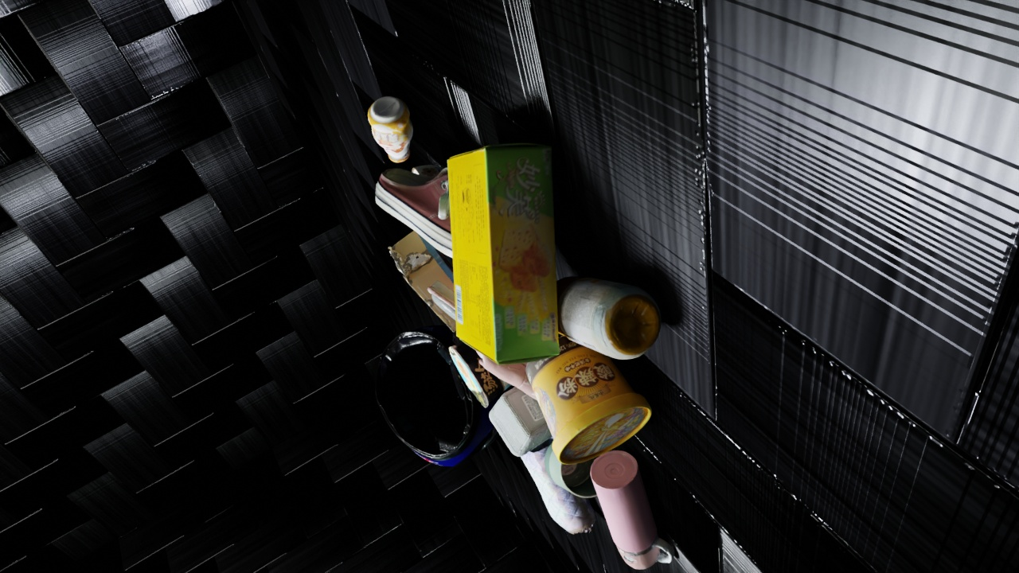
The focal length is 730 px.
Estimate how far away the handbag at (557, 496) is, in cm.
139.6
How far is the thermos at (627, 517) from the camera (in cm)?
102.1
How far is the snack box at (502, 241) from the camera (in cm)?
76.4
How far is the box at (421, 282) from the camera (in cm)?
109.9
